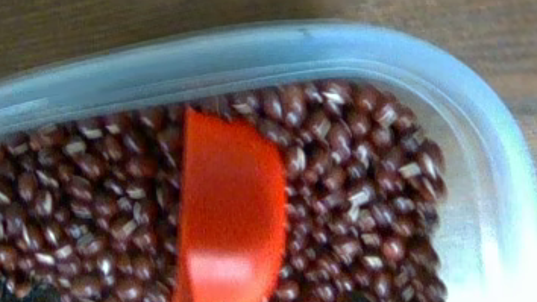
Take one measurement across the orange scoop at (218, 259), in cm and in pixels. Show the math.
True size: about 2.7 cm
Edge pixels: (178, 256), (280, 264)
Size in the image = sqrt((280 - 178)^2 + (264 - 256)^2) = 102 px
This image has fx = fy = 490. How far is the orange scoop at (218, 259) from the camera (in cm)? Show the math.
Depth = focal length * true size / size in the image = 490 * 2.7 / 102 = 13.0 cm
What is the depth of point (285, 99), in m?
0.128
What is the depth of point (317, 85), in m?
0.127
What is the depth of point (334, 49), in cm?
10.3
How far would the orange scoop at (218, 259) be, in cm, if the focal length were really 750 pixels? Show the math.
Depth = focal length * true size / size in the image = 750 * 2.7 / 102 = 19.9 cm
